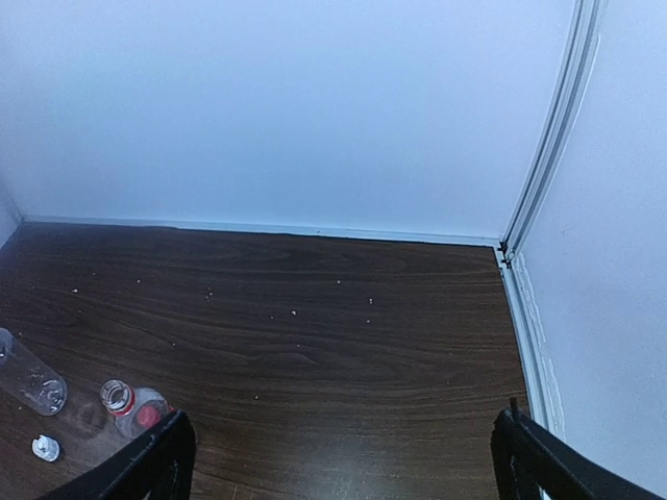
Q: Next: the surface at column 212, row 164 or the surface at column 159, row 446, which is closer to the camera?
A: Closer: the surface at column 159, row 446
Q: Answer this for the image: the surface at column 62, row 309 closer to the camera than the surface at column 114, row 19? Write 1 for yes and 0 for no.
A: 0
Q: What distance separates the surface at column 282, row 181 from the camera (centimeters)? No need to be exact.
A: The camera is 57 cm from the surface at column 282, row 181.
Q: Could you figure out which of the surface at column 274, row 195 and the surface at column 82, row 461 is farther away?
A: The surface at column 274, row 195 is the farther one.
